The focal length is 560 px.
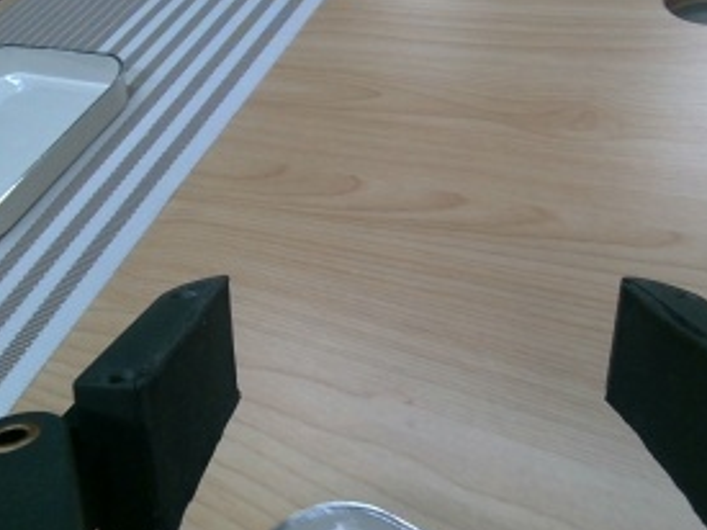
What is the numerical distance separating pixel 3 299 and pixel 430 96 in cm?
22.9

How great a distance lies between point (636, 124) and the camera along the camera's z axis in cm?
24.0

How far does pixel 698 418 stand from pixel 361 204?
188 millimetres

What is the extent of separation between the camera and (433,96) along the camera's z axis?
0.933 feet

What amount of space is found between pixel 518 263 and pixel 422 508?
0.316 feet

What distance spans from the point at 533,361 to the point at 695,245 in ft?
0.250

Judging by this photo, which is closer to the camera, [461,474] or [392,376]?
[461,474]

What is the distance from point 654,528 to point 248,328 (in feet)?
0.507

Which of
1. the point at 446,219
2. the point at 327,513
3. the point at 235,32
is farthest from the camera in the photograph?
the point at 235,32

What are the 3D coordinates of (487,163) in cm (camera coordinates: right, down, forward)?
(6.0, -4.5, 24.8)

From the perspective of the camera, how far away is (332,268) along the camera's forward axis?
0.764 feet

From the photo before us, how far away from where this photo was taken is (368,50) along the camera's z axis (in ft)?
1.060

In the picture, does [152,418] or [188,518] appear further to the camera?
[188,518]

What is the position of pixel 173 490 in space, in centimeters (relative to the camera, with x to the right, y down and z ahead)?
(-2.4, 3.0, 7.5)

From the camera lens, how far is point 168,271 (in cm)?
25.4

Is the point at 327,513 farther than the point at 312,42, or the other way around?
the point at 312,42

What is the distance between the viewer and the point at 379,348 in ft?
0.672

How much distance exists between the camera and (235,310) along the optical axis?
0.233 metres

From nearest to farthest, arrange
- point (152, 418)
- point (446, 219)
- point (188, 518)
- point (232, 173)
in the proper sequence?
1. point (152, 418)
2. point (188, 518)
3. point (446, 219)
4. point (232, 173)

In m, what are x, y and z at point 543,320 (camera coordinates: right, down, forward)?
(0.068, 0.020, 0.195)

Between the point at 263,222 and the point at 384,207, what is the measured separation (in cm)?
5.6

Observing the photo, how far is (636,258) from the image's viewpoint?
201 millimetres

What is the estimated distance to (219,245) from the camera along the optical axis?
10.11 inches
